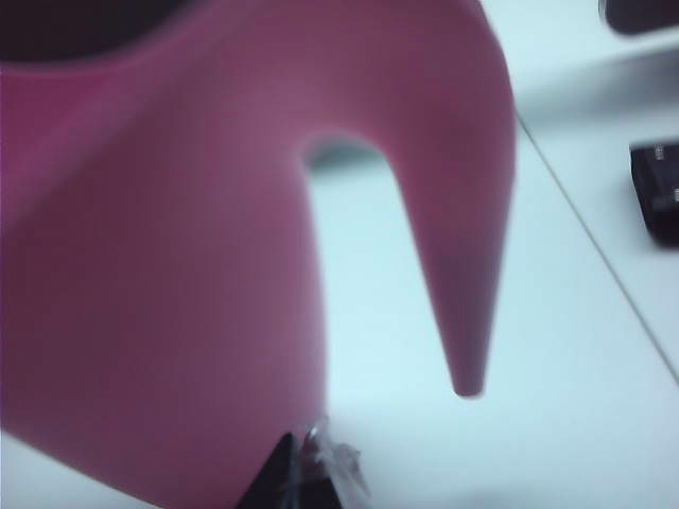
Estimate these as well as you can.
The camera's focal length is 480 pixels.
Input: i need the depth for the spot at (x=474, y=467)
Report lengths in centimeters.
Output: approximately 22.6 centimeters
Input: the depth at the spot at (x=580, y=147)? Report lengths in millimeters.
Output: approximately 396 millimeters
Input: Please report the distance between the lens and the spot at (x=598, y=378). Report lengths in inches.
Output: approximately 9.7 inches
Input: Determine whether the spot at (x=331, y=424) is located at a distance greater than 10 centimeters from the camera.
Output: yes
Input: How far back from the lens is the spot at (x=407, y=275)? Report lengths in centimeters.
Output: approximately 33.3 centimeters
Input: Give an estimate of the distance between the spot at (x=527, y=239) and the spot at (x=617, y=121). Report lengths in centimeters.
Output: approximately 16.8 centimeters
